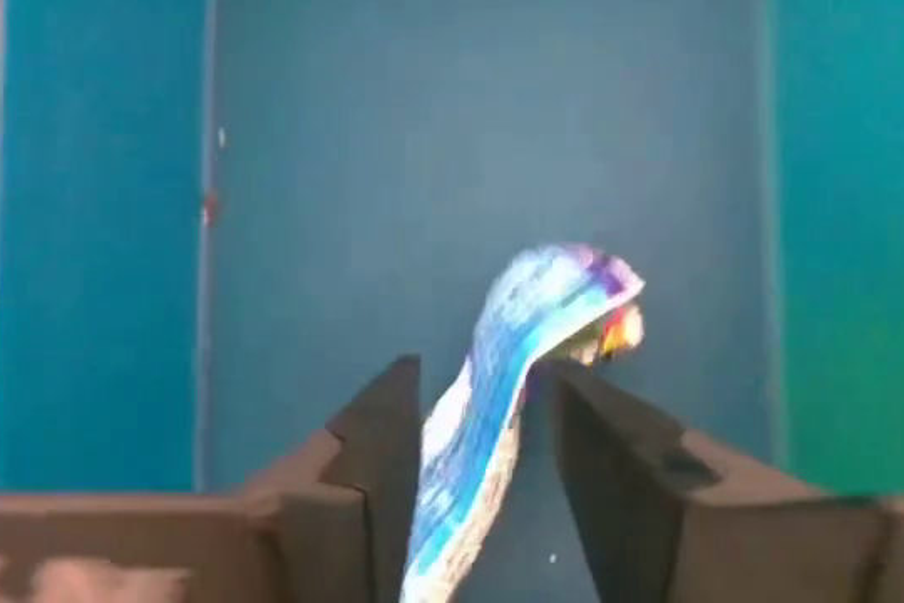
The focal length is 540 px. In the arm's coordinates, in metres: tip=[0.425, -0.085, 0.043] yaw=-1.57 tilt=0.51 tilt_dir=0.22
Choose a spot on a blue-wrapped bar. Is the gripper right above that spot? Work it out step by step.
Blue-wrapped bar: at (519, 360)
Where the gripper would land: (484, 388)
Error right in the image ≈ 0.008 m
Error up in the image ≈ 0.006 m
Image right, in the arm's axes = (cos(yaw), sin(yaw)) = (cos(-1.57), sin(-1.57)) = (0.001, -1.000)
Image up, in the arm's axes = (-sin(yaw), cos(yaw)) = (1.000, 0.001)
Move = error right · image right + error up · image up = 0.008 · (0.001, -1.000) + 0.006 · (1.000, 0.001) = (0.006, -0.008) m
Goal = tip + move = (0.425, -0.085) + (0.006, -0.008) = (0.431, -0.093) m
Distance to move = √(0.006² + (-0.008)²) = 0.010 m
Lined up (within 0.02 m)? 0.010 < 0.02, so yes
